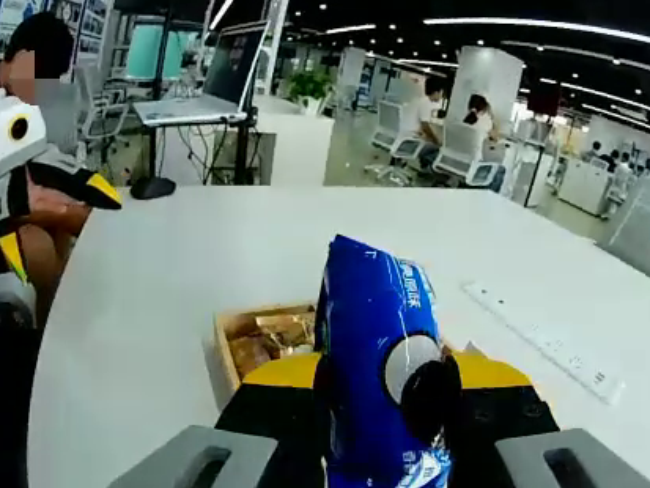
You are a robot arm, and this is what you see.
<question>How much distance separates the camera from point 112,315, in centimetres?</question>
<answer>Somewhere near 31.9 cm.</answer>
<question>Guess how far point 480,57 is from the lens. Use centimetres.</question>
<answer>Maybe 402.4 cm.</answer>
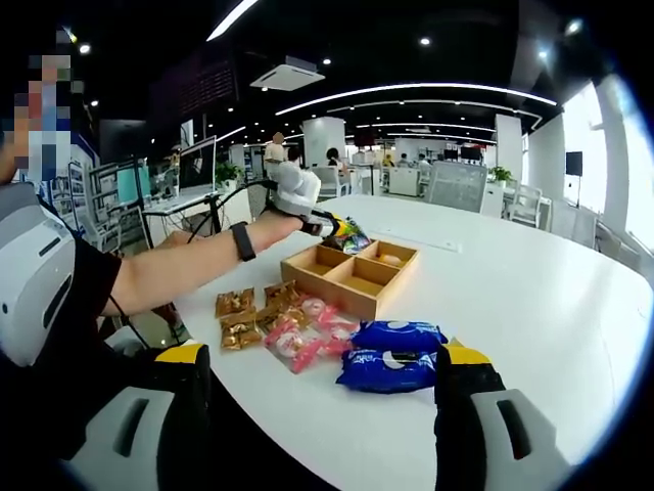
<question>How much distance separates the camera from point 227,141, in centimetres?</question>
<answer>Somewhere near 522.6 cm.</answer>
<question>Guess how far point 425,243 is from the lens. Use centimetres.</question>
<answer>Maybe 55.6 cm.</answer>
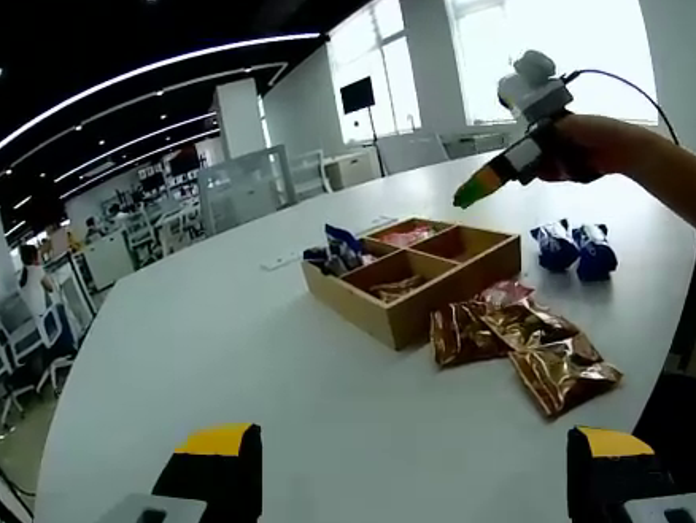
<question>How much distance separates the camera from point 625,54, in centimetres?</question>
<answer>Somewhere near 130.6 cm.</answer>
<question>Guess how far point 332,32 is from the lens. Use centimetres.</question>
<answer>Maybe 391.3 cm.</answer>
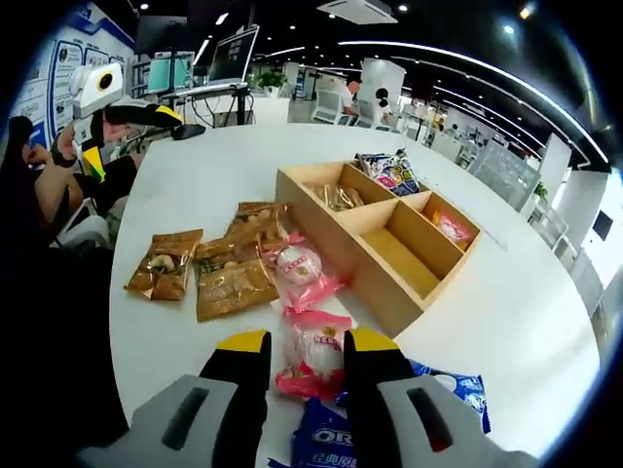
<question>How much distance separates the camera from point 415,105, in centimetres?</question>
<answer>Somewhere near 275.0 cm.</answer>
<question>Guess how far point 386,304 is from the lens. Use centimetres.</question>
<answer>Maybe 13.5 cm.</answer>
